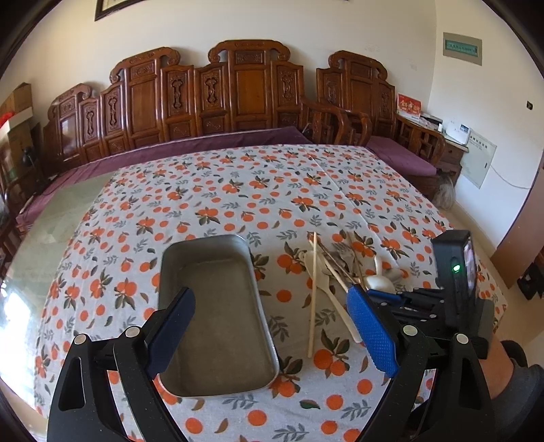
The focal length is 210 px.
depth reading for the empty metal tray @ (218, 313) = 26.1 cm
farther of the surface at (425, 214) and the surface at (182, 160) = the surface at (182, 160)
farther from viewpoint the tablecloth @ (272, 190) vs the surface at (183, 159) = the surface at (183, 159)
